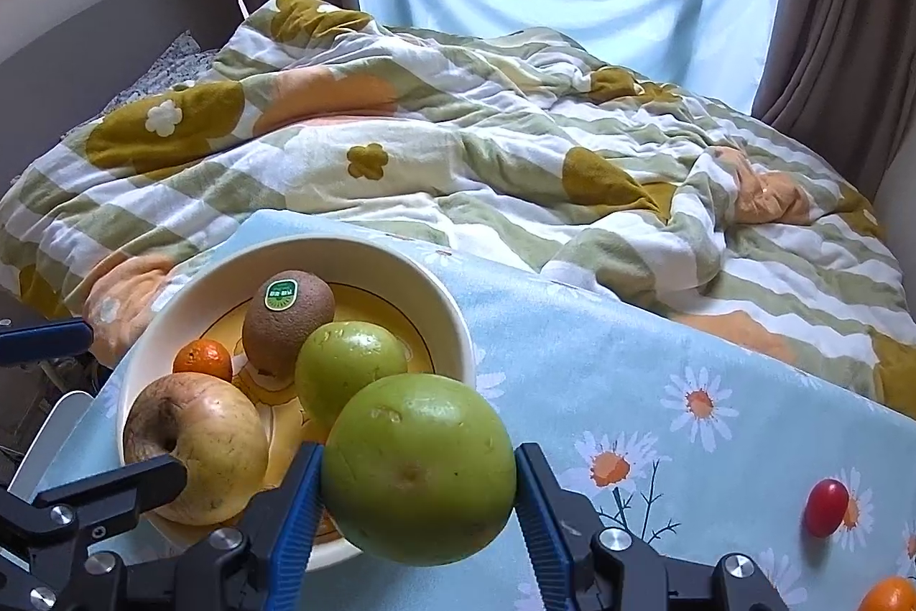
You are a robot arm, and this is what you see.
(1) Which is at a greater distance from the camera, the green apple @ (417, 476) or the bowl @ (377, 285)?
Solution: the bowl
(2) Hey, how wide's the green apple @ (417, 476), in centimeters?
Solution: 4.7 cm
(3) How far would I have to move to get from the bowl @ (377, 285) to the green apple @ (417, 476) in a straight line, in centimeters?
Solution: 18.9 cm
